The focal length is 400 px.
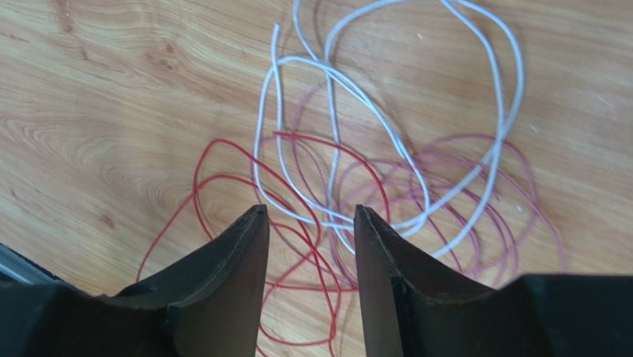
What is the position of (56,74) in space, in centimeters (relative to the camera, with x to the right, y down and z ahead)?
(-19.3, -7.7, 28.7)

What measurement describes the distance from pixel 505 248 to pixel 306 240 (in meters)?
0.11

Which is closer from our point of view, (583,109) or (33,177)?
(583,109)

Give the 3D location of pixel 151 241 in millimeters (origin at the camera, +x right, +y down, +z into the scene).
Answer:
(-136, 51, 323)

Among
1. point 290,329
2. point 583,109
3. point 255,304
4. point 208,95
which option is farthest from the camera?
point 290,329

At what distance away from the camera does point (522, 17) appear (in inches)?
6.21

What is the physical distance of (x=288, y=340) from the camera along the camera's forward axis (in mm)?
302

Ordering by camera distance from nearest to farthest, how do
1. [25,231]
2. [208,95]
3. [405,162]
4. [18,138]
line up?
[405,162]
[208,95]
[18,138]
[25,231]

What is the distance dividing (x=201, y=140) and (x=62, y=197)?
186mm

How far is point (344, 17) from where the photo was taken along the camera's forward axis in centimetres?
18.6

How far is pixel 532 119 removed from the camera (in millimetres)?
172

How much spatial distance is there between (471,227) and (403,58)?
0.09m

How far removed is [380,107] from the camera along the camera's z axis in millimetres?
197

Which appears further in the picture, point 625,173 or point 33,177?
point 33,177

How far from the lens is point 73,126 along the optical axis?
0.996ft

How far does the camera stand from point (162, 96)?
0.25 metres

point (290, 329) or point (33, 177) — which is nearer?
point (290, 329)

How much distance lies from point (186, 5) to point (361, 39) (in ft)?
0.34

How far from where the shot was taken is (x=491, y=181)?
0.19 metres

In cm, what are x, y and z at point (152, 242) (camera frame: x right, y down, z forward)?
(-13.5, 5.2, 32.3)

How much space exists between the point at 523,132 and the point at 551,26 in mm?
45

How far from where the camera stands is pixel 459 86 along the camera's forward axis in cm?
17.8

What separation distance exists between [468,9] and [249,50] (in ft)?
0.37
